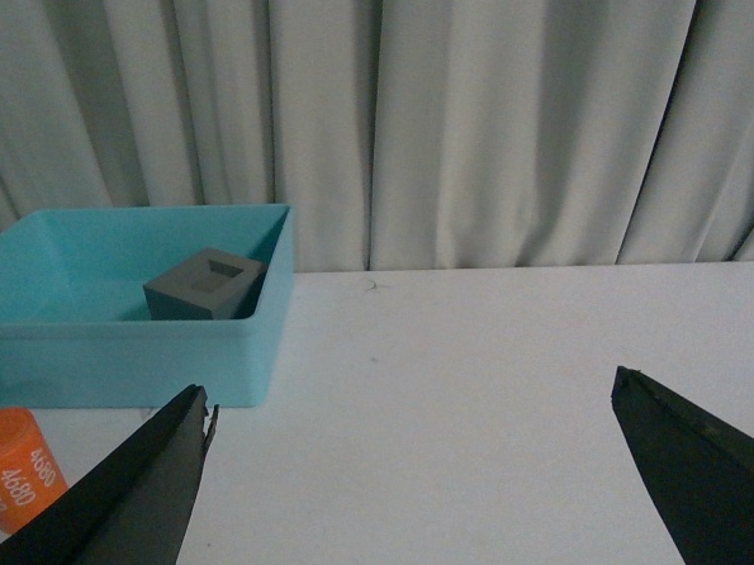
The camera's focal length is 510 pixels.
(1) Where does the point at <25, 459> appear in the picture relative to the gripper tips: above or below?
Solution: below
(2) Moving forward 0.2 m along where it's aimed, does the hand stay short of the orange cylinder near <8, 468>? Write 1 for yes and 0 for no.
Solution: 0
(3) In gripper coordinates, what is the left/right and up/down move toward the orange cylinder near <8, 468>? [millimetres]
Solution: left by 227, then down by 197
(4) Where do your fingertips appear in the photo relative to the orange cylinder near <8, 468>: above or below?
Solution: above
